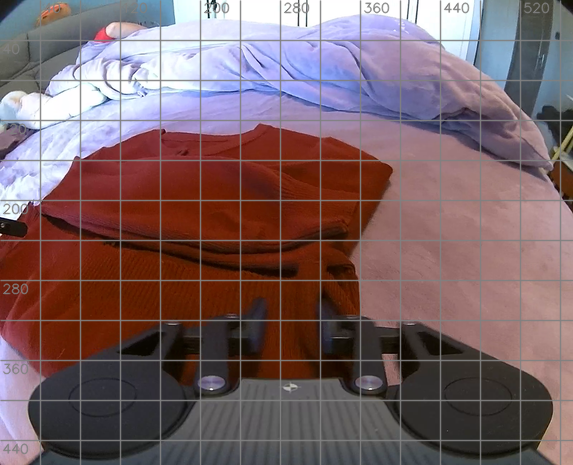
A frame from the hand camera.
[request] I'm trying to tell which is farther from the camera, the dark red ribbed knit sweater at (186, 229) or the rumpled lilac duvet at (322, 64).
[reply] The rumpled lilac duvet
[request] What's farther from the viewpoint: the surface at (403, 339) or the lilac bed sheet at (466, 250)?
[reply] The lilac bed sheet at (466, 250)
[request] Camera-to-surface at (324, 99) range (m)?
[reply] 0.440 meters
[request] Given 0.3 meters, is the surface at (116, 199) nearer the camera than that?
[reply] Yes
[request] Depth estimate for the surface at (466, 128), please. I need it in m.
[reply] 0.348 meters
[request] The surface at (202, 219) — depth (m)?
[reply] 0.217 meters
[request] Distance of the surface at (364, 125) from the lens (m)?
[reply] 0.382 meters
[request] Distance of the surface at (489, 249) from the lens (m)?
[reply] 0.201 meters
